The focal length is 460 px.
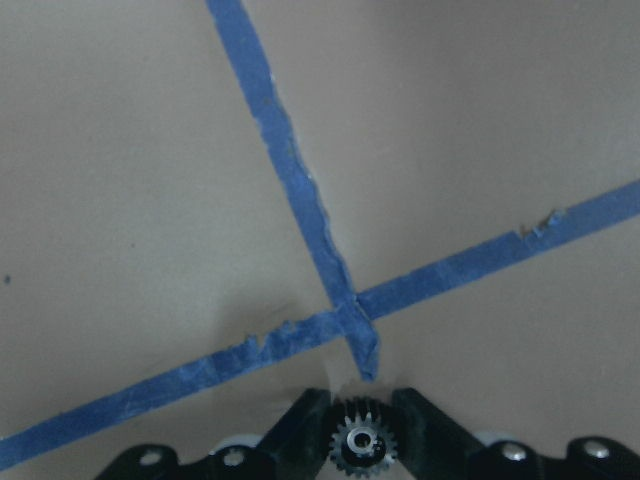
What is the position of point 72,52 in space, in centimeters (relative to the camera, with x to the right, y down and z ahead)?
(-7.2, -5.4, 13.3)

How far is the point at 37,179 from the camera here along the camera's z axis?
0.453 feet

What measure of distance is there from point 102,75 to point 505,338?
0.14 metres

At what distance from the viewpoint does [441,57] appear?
0.436 ft

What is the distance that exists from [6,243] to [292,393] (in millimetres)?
99

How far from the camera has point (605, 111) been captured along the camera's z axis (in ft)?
0.44

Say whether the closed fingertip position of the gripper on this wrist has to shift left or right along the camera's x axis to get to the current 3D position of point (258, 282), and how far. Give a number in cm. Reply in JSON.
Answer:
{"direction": "left", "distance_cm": 3.2}

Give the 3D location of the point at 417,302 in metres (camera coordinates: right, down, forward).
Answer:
(0.029, 0.019, 0.143)

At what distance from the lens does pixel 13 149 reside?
13.7cm

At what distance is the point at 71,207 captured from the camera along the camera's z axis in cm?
13.9

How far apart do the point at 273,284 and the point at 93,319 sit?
0.188ft

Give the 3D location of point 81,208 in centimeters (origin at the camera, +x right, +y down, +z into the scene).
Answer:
(-7.3, -1.0, 13.9)

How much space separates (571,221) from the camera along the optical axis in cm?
14.0

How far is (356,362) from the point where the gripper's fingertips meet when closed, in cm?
2.4

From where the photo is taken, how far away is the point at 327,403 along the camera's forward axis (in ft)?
0.47

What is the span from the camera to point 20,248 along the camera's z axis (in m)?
0.14

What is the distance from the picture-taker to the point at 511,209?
13.9cm

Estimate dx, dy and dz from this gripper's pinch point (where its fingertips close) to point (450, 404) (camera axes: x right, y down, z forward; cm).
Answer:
(2.8, -0.5, -1.2)

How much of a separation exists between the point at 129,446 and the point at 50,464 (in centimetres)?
2.8

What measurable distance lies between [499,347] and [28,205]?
0.495 ft

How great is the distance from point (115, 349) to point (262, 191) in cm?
6.8
